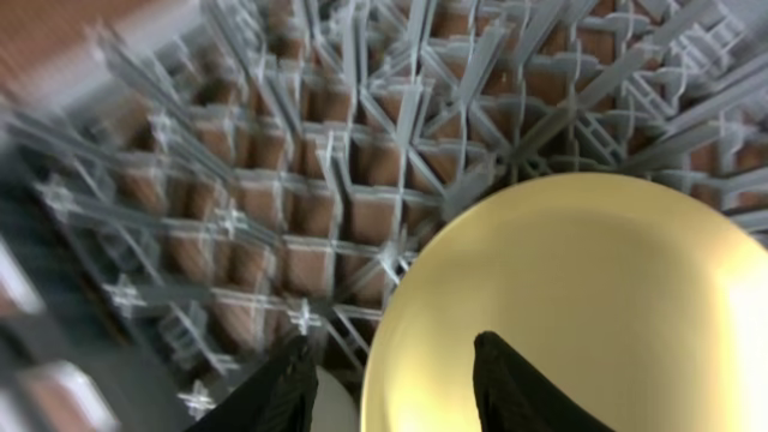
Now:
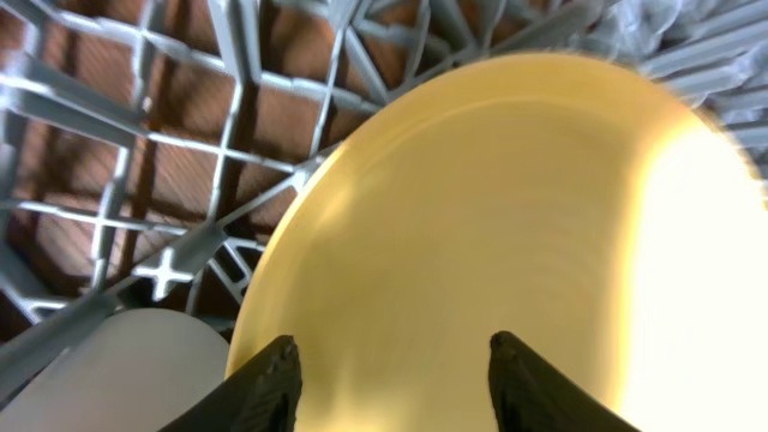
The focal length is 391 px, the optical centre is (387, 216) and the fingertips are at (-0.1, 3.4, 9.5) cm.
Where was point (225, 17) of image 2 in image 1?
[328, 167]
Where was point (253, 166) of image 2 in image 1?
[356, 258]
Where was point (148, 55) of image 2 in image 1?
[284, 197]
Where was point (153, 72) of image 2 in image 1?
[287, 206]
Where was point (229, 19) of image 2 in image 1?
[334, 167]
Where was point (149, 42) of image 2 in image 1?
[285, 187]
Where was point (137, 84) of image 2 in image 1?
[279, 216]
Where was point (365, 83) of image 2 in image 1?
[427, 184]
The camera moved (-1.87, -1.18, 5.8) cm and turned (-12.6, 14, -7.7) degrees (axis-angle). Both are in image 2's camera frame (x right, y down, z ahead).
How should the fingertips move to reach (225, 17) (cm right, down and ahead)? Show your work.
In image 1: (328, 167)
Lens distortion: small, but the parallax is too slight for a reliable depth
Depth ≈ 10.5 cm
Right of the camera = (x − centre x) × depth ÷ focal length = (225 − 387) × 10.5 ÷ 391 = -4.4 cm
Down from the camera = (y − centre y) × depth ÷ focal length = (17 − 216) × 10.5 ÷ 391 = -5.3 cm
From the fingertips = (right, down, depth) − fingertips = (-4.4, -5.3, 10.5) − (-0.1, 3.4, 9.5) = (-4.3, -8.7, 1.0) cm
Would closing now pinch that exact spot? no
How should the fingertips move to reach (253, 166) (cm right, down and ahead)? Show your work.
In image 1: (356, 258)
Lens distortion: small
With the camera's turn undone = (356, 258) rotated by (12.6, -14, 7.7) degrees = (256, 160)
Shift in y = 160 − 166 = -6 px, too small to triangulate
Depth ≈ 18.3 cm
Right of the camera = (x − centre x) × depth ÷ focal length = (253 − 387) × 18.3 ÷ 391 = -6.3 cm
Down from the camera = (y − centre y) × depth ÷ focal length = (166 − 216) × 18.3 ÷ 391 = -2.3 cm
From the fingertips = (right, down, depth) − fingertips = (-6.3, -2.3, 18.3) − (-0.1, 3.4, 9.5) = (-6.2, -5.7, 8.8) cm
Would closing now pinch that exact spot? no
